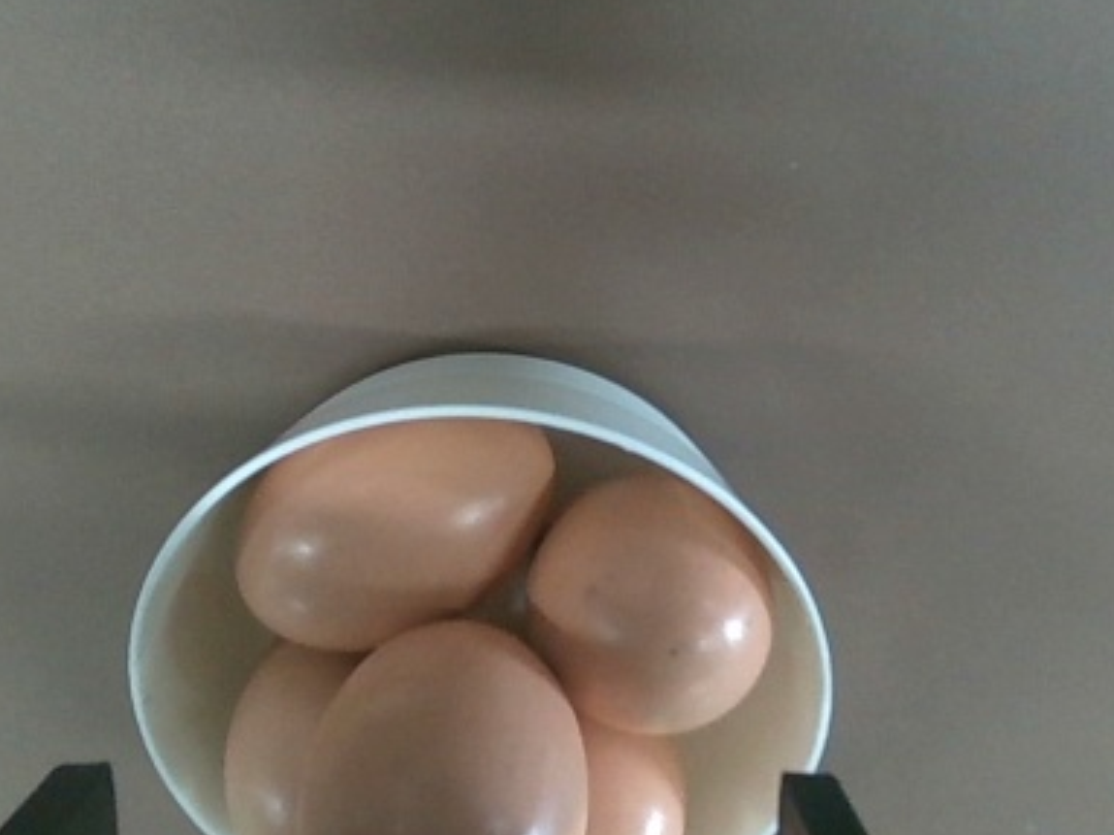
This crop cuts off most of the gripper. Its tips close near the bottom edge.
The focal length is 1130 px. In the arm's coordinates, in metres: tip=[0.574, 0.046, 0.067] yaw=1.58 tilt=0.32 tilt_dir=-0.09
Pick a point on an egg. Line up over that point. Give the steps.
Egg: at (446, 775)
Spot straight below the gripper: (459, 798)
Error right in the image ≈ -0.001 m
Error up in the image ≈ 0.004 m
Image right, in the arm's axes = (cos(yaw), sin(yaw)) = (cos(1.58), sin(1.58)) = (-0.009, 1.000)
Image up, in the arm's axes = (-sin(yaw), cos(yaw)) = (-1.000, -0.009)
Move = error right × image right + error up × image up = -0.001 × (-0.009, 1.000) + 0.004 × (-1.000, -0.009) = (-0.004, -0.001) m
Goal = tip + move = (0.574, 0.046) + (-0.004, -0.001) = (0.570, 0.045) m
Length of the move = √((-0.004)² + (-0.001)²) = 0.004 m
Lined up before the move (within 0.02 m)? 0.004 < 0.02, so yes
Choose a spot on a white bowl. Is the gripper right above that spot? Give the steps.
White bowl: at (199, 644)
Spot straight below the gripper: (459, 798)
Error right in the image ≈ -0.050 m
Error up in the image ≈ -0.004 m
Image right, in the arm's axes = (cos(yaw), sin(yaw)) = (cos(1.58), sin(1.58)) = (-0.009, 1.000)
Image up, in the arm's axes = (-sin(yaw), cos(yaw)) = (-1.000, -0.009)
Move = error right × image right + error up × image up = -0.050 × (-0.009, 1.000) + (-0.004) × (-1.000, -0.009) = (0.004, -0.050) m
Goal = tip + move = (0.574, 0.046) + (0.004, -0.050) = (0.578, -0.004) m
Length of the move = √(0.004² + (-0.050)²) = 0.050 m
Lined up (within 0.02 m)? 0.050 ≥ 0.02, so no
